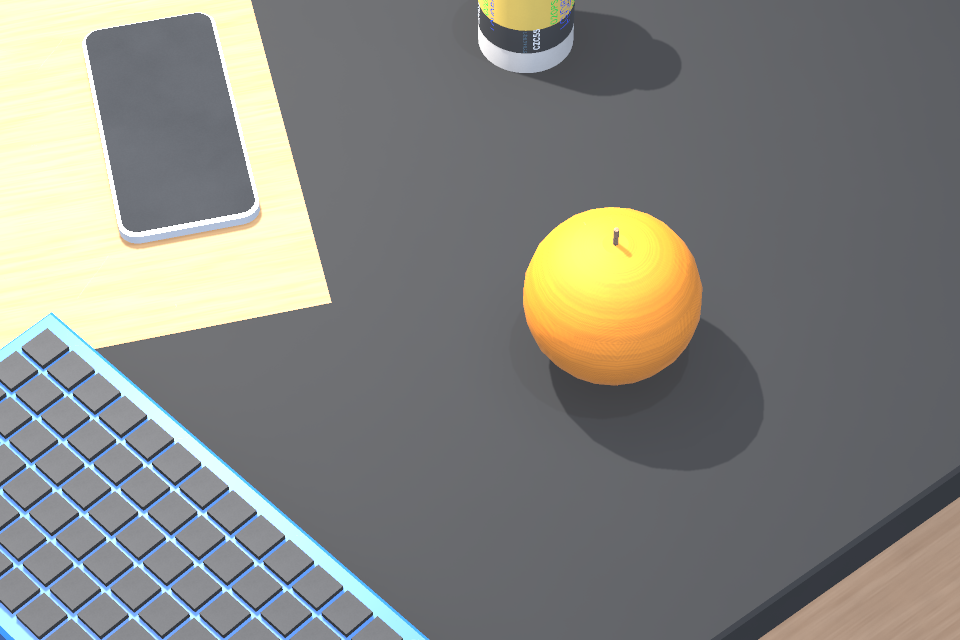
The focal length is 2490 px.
(1) Planning a pinch grasp on the phone at pixel [169, 128]: how wide is it?
Solution: 0.07 m
